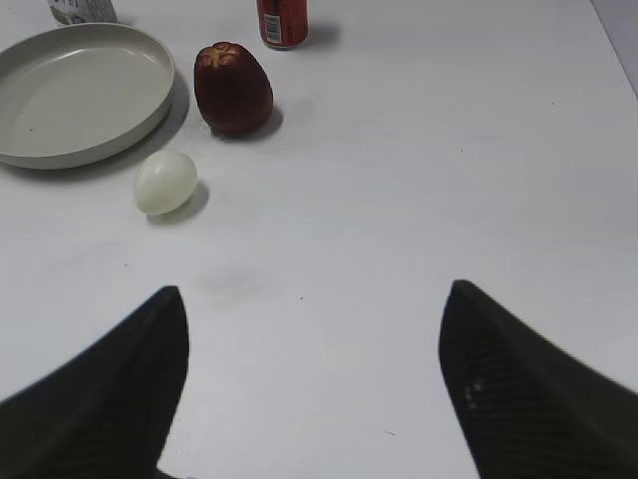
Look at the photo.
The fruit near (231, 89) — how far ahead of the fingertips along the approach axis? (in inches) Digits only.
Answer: 12.0
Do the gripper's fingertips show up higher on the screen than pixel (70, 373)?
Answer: yes
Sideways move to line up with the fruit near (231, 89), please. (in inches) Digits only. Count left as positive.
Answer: +2.5
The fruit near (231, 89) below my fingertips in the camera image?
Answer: no
